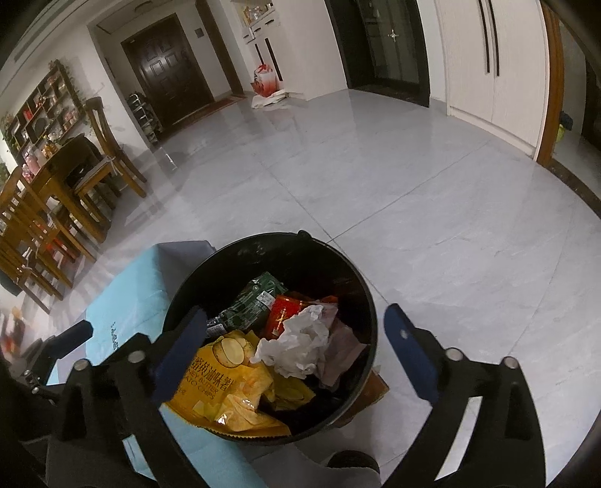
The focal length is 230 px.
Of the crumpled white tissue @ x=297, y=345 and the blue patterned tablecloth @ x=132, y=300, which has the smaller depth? the crumpled white tissue
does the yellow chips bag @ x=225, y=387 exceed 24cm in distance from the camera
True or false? false
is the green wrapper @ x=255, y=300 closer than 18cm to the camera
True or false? false
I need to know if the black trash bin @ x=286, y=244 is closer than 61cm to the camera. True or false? true
